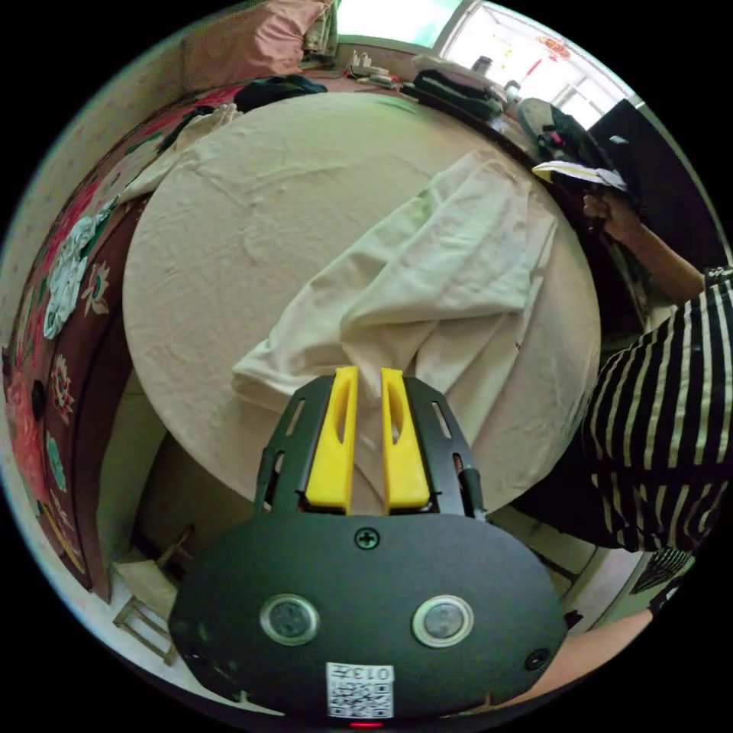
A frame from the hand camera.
* **the point at [500, 366] distance to camera (inches):** 9.1
* **true distance the point at [535, 285] to the point at [276, 211] (inches):** 15.4
* **foreground pick, the point at [262, 417] vs the point at [535, 285]:** point at [262, 417]
